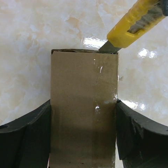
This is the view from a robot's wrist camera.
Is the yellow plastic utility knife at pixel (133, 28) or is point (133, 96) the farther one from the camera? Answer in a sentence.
Comparing point (133, 96) and the yellow plastic utility knife at pixel (133, 28), the more distant object is point (133, 96).

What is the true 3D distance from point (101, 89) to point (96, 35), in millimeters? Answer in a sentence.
The 3D distance between point (101, 89) and point (96, 35) comes to 132mm.

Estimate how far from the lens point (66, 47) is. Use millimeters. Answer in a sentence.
Seen from the camera, point (66, 47) lies at a depth of 221mm.

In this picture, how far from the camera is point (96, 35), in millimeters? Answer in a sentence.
Point (96, 35) has a depth from the camera of 224mm.

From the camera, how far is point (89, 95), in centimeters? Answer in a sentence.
From the viewpoint of this photo, point (89, 95) is 12.1cm away.

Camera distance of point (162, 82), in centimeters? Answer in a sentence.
From the viewpoint of this photo, point (162, 82) is 23.1cm away.

